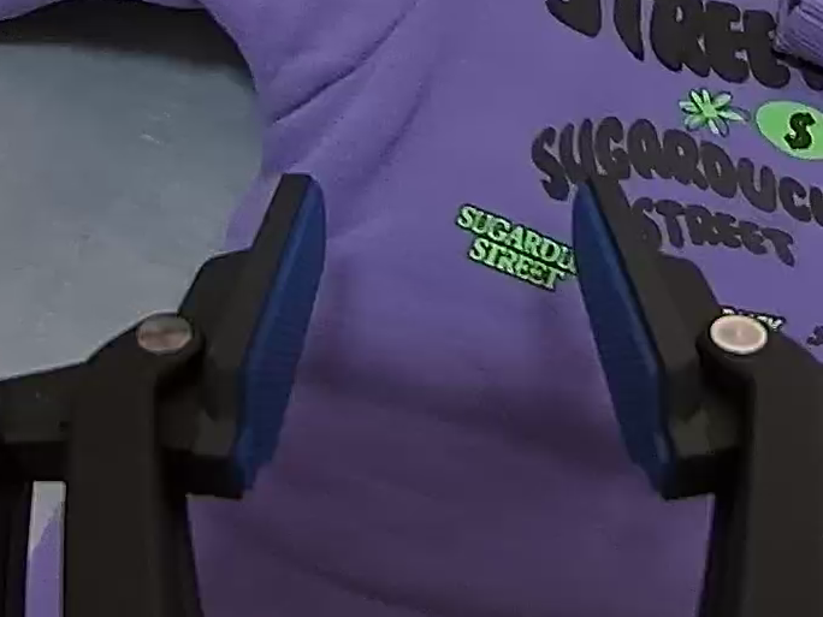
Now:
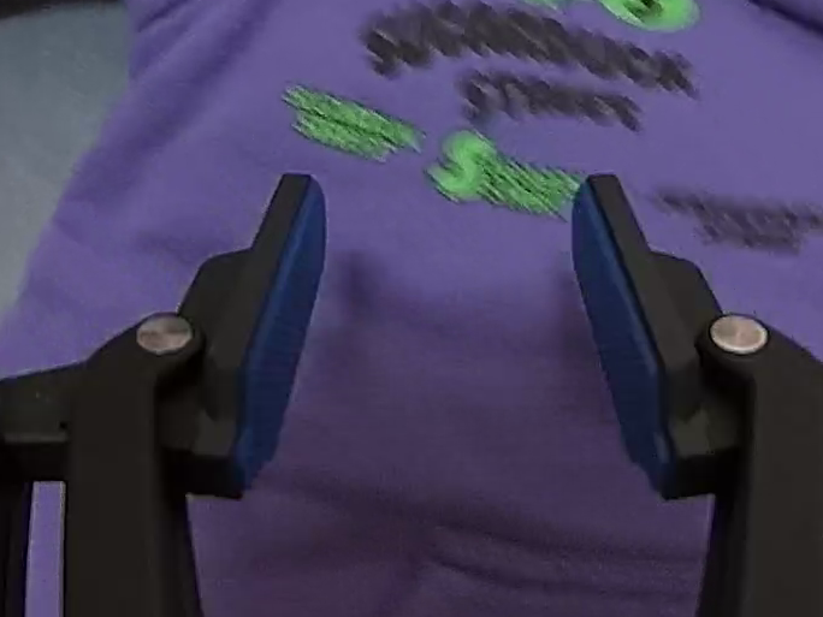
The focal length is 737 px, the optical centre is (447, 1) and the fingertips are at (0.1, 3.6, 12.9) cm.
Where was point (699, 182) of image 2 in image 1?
out of view
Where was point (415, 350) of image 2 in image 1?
[556, 470]
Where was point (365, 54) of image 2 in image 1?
[537, 174]
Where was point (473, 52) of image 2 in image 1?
[639, 175]
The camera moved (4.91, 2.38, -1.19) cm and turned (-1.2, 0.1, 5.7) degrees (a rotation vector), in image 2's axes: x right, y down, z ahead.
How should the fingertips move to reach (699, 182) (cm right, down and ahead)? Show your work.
Same point in image 1: out of view, so can't triangulate
Depth ≈ 17.5 cm
Right of the camera ≈ 6.4 cm
Down from the camera ≈ 4.6 cm
From the fingertips = (right, down, depth) - fingertips = (6.4, 4.6, 17.5) - (0.1, 3.6, 12.9) = (6.3, 1.0, 4.6) cm
If I closed now, would that point be between the fingertips? no
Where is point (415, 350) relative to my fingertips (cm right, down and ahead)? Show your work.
Same point in image 1: (556, 470)
Lens distortion: too large to triangulate
Depth ≈ 15.7 cm
Right of the camera ≈ -0.7 cm
Down from the camera ≈ 8.1 cm
From the fingertips = (right, down, depth) - fingertips = (-0.7, 8.1, 15.7) - (0.1, 3.6, 12.9) = (-0.8, 4.5, 2.8) cm
If I closed now, would that point be between the fingertips? no
